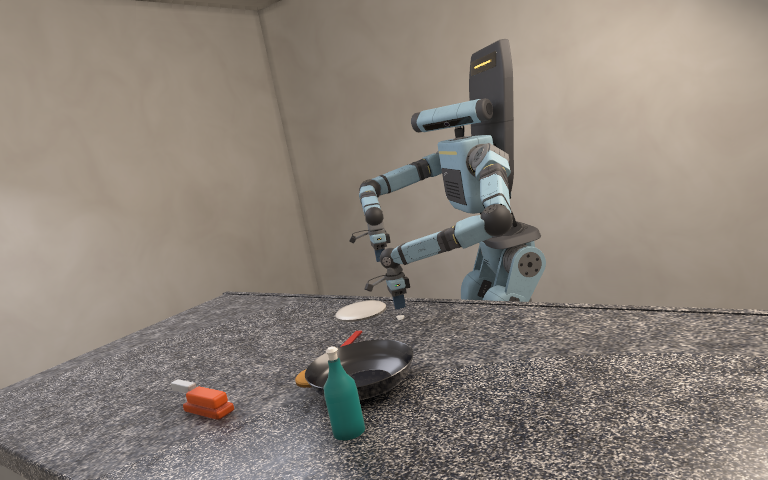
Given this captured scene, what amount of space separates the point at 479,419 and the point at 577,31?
2.493 m

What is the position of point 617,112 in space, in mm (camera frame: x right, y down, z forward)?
(1272, -694, 2991)

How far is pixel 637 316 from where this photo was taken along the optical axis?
1.612 metres

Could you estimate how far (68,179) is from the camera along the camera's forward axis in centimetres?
311.8

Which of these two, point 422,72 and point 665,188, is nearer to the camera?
point 665,188

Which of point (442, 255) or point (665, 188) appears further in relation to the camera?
point (442, 255)

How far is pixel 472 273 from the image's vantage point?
264.0 cm

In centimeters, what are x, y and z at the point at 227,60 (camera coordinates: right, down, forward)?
(-114.9, -131.8, 403.3)

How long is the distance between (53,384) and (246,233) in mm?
2218

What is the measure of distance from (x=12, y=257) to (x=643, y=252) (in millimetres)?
3425

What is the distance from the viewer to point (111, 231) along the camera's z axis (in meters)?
3.305

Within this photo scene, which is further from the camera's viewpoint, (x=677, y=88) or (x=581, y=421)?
(x=677, y=88)

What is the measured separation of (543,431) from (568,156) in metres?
2.367

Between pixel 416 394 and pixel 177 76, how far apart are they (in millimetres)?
3114

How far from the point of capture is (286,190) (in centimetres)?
445.8

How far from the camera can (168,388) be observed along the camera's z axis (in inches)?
68.62

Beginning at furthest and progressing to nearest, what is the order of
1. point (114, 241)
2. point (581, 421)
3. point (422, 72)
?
point (422, 72), point (114, 241), point (581, 421)

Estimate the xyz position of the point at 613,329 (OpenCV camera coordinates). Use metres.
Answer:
(0.650, 0.254, 1.556)

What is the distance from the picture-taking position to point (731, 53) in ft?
8.640

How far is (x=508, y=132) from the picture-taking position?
2.177 m

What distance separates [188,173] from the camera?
3740mm

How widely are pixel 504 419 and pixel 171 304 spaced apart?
9.562ft

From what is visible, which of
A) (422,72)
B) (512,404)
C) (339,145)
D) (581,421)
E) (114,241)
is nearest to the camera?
(581,421)
